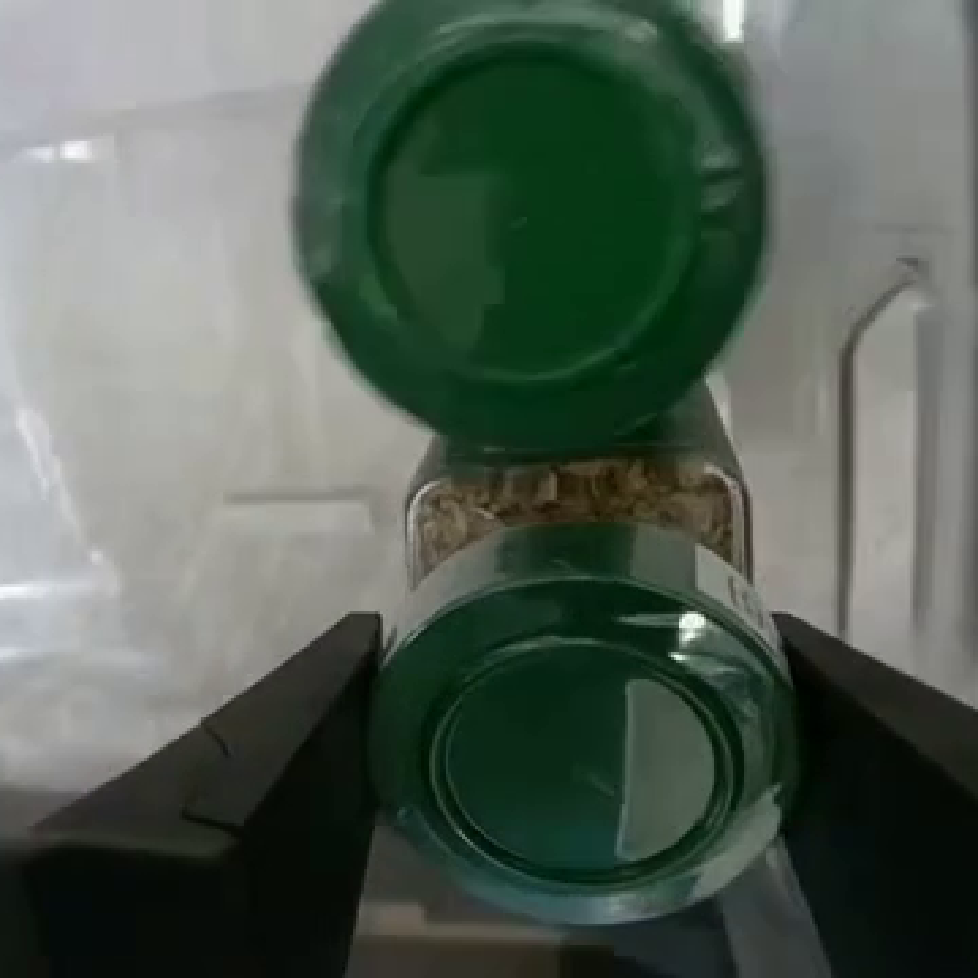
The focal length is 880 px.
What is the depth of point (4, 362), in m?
0.21
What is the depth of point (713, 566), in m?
0.09
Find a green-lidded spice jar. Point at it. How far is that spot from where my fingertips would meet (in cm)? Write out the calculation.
Where the fingertips would meet: pixel (573, 652), depth ≈ 11.0 cm
Green-lidded spice jar: pixel (582, 737), depth ≈ 8.5 cm
Ahead = object depth - fingertip depth = 8.5 - 11.0 = -2.5 cm
Right of the fingertips ≈ -0.1 cm
Down from the fingertips ≈ 0.4 cm
Total distance = √(ahead² + right² + down²) = √((-2.5)² + (-0.1)² + 0.4²) = 2.5 cm
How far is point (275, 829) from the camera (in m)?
0.07
